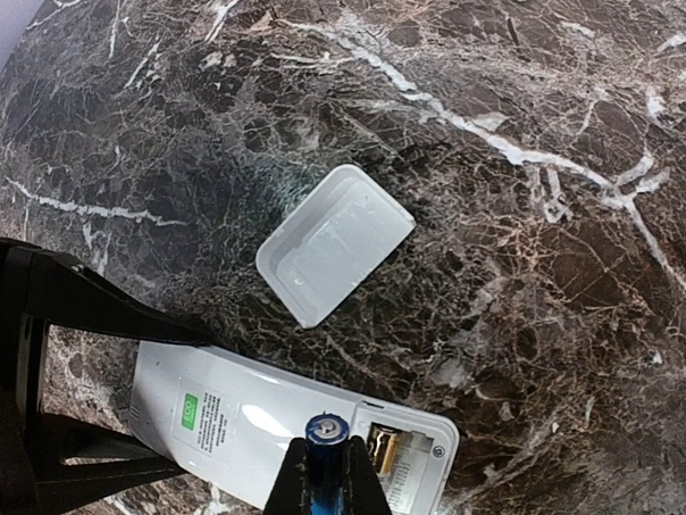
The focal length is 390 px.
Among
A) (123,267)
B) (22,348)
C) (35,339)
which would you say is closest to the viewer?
(22,348)

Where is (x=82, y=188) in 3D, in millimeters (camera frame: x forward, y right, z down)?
(218, -175, -47)

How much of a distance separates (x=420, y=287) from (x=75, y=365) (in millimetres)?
207

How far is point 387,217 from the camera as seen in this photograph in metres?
0.145

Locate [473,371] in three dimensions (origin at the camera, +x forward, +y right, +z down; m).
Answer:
(0.127, 0.045, 0.039)

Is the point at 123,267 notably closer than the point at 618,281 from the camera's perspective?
No

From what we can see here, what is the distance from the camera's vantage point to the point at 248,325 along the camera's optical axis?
0.519ft

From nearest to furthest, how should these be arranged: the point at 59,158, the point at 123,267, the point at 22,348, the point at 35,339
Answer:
the point at 22,348 → the point at 35,339 → the point at 123,267 → the point at 59,158

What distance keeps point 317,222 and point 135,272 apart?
10.7cm

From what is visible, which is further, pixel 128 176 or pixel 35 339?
pixel 128 176

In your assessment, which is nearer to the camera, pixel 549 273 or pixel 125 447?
pixel 549 273

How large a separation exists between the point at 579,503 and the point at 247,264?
16.5cm

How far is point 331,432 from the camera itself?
8.4 centimetres

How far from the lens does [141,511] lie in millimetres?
162

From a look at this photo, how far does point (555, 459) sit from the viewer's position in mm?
111

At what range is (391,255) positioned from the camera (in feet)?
0.471

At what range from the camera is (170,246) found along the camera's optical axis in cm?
18.0

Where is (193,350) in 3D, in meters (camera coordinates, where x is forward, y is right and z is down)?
(0.144, -0.059, 0.037)

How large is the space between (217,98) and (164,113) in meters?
0.040

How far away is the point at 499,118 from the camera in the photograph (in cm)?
13.8

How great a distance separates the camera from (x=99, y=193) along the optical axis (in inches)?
8.24

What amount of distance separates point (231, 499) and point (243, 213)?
130 millimetres

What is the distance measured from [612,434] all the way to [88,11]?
50.9cm
